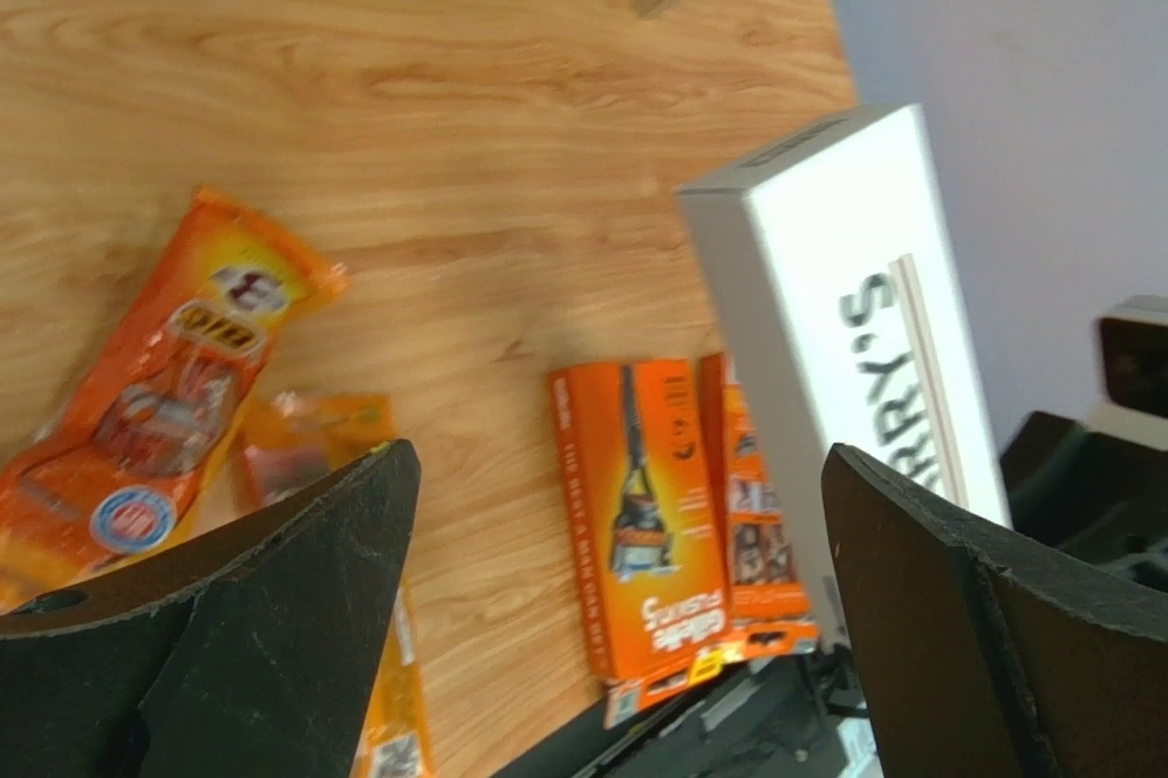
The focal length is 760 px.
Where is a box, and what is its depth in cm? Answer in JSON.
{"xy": [646, 551], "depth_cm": 44.3}
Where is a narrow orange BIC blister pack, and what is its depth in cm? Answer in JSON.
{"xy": [83, 510], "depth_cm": 26.5}
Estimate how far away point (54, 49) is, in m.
0.307
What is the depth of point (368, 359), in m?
0.374
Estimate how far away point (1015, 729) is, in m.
0.076
